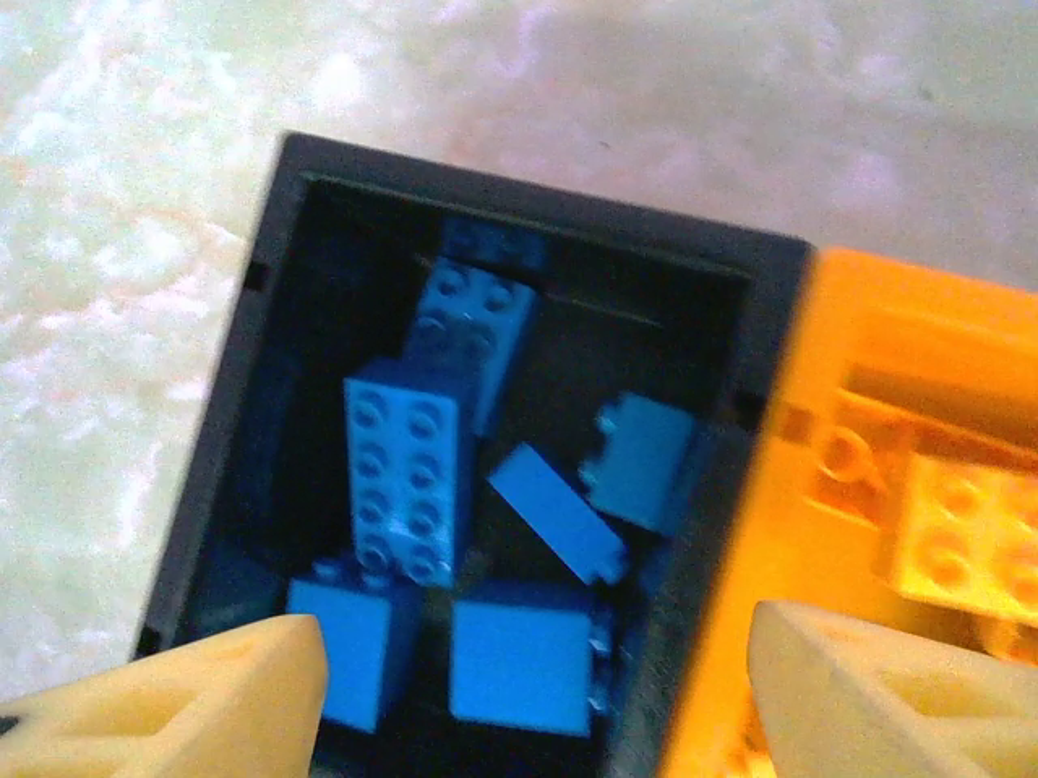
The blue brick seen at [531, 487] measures 1.6cm across.
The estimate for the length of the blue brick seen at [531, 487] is 4.5cm.
